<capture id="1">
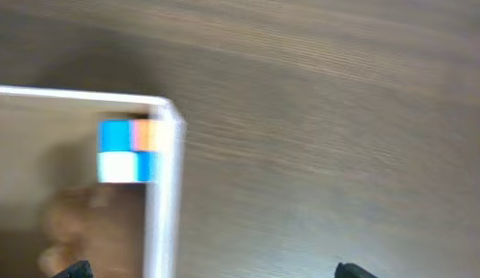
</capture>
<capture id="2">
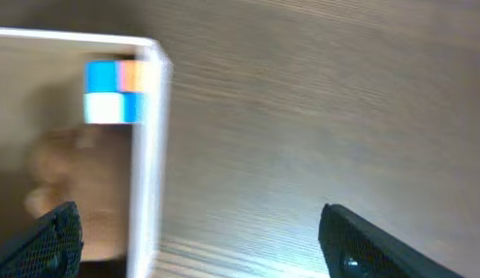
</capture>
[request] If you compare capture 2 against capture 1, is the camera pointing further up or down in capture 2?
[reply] Down.
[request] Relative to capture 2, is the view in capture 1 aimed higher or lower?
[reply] Higher.
